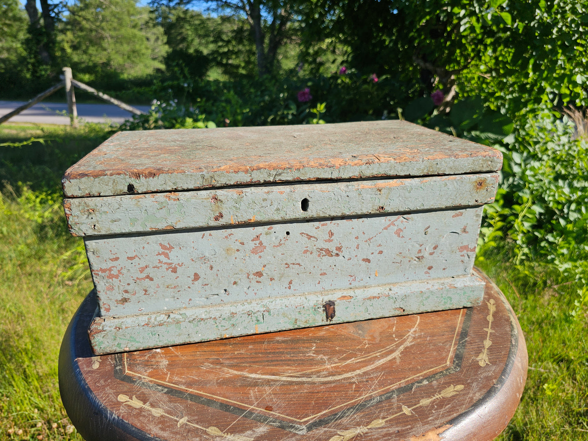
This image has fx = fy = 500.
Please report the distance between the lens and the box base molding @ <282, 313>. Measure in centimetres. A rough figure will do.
47
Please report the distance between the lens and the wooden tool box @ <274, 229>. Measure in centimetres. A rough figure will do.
45
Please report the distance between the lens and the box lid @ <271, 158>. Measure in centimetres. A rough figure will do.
44
